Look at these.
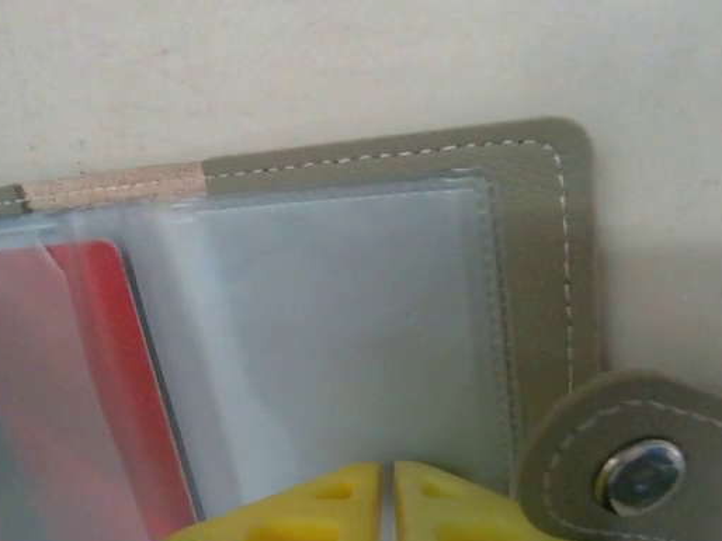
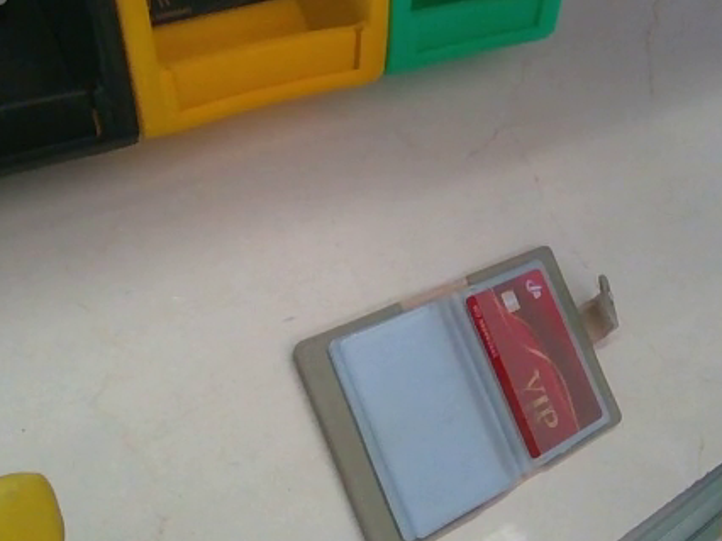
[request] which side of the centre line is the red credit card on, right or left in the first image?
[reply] Left.
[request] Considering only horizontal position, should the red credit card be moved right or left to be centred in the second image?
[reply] Left.
